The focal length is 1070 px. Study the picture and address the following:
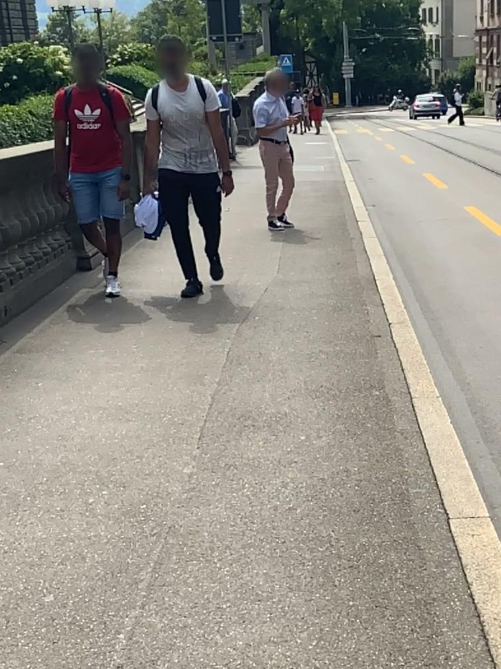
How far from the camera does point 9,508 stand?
12.8 feet

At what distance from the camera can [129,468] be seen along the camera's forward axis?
4253mm

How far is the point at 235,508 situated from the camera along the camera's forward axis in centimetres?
382

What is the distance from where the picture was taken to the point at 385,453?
442 centimetres

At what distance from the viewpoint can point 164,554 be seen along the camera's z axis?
11.3 feet

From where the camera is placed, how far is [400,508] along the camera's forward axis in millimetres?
3802
